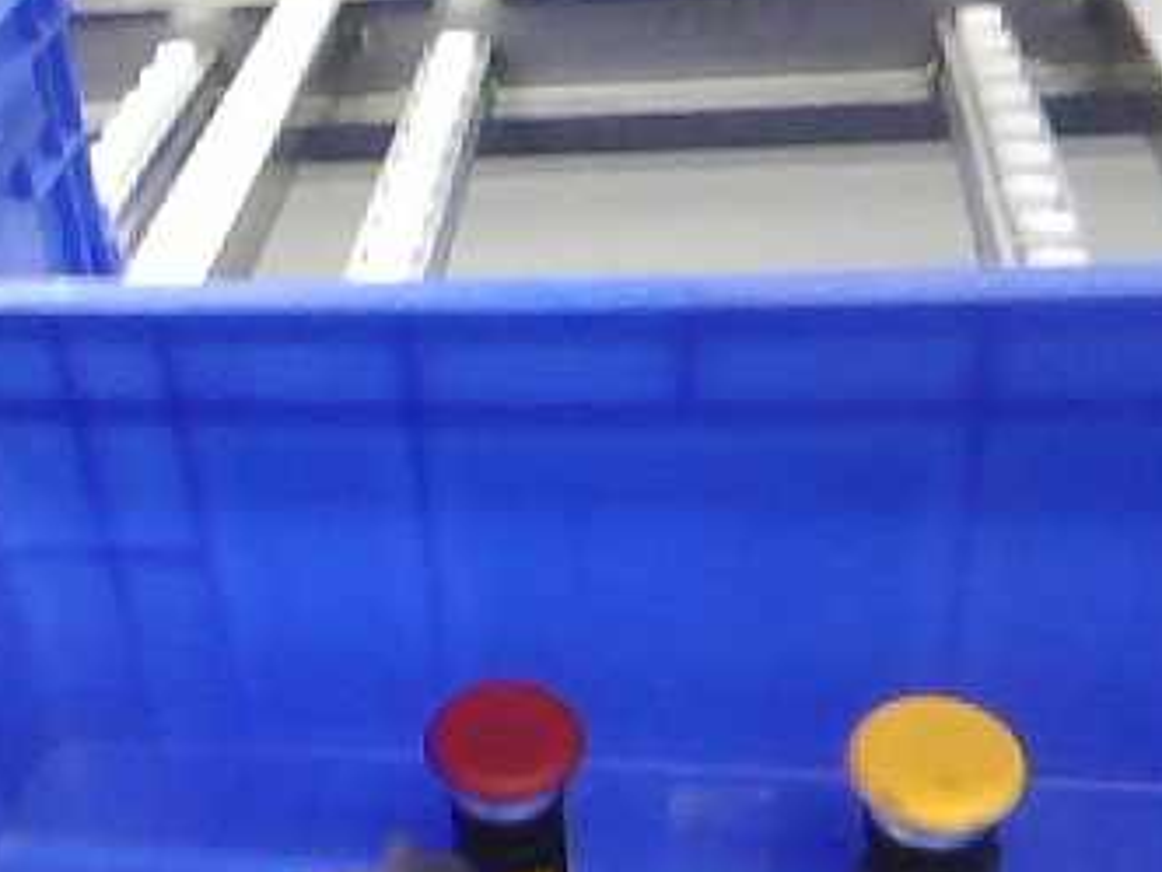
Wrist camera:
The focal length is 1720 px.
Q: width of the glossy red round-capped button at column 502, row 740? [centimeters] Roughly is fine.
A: I'd estimate 4cm.
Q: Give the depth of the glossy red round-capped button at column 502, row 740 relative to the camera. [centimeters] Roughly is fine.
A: Roughly 42cm from the viewpoint.
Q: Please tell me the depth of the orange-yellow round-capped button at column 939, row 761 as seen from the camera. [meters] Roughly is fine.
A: 0.40m or so.
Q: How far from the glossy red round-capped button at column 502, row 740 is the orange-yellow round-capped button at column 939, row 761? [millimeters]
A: Close to 101mm.
